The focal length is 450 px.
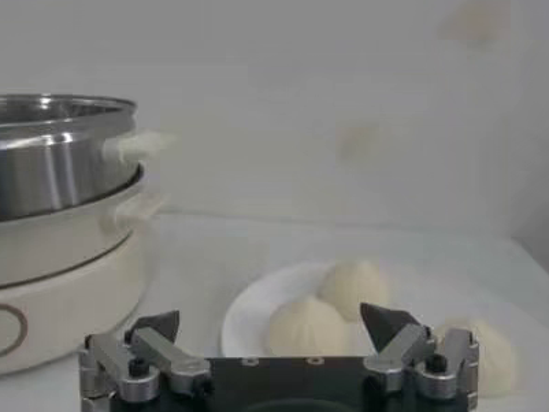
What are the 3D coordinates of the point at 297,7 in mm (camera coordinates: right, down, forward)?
(34, -297, 680)

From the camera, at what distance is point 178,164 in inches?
30.09

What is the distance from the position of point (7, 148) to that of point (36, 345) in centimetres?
17.8

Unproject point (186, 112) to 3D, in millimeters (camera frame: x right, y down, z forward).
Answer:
(-146, -154, 742)

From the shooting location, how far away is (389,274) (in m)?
0.601

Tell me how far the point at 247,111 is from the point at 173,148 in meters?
0.141

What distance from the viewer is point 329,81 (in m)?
0.705

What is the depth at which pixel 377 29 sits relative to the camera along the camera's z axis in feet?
2.224

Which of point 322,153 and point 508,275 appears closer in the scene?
point 508,275

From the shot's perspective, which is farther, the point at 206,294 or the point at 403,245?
the point at 403,245

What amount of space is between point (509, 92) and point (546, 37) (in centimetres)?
8.5

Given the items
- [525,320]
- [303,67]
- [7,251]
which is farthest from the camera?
[303,67]

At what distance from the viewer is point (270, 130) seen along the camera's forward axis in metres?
0.735

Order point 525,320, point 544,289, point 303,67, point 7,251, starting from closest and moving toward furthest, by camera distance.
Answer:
point 7,251, point 525,320, point 544,289, point 303,67

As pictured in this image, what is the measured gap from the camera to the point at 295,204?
0.770 meters

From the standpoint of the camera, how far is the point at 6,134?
32.6cm

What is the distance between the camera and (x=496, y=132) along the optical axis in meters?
0.708

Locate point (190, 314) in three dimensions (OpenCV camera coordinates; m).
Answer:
(-0.095, 0.123, 0.506)

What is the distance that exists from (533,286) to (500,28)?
36.7 cm

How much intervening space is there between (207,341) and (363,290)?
18.0 cm

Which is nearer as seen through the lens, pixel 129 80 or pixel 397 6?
pixel 397 6

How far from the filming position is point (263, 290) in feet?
1.691

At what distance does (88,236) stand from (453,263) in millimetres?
513
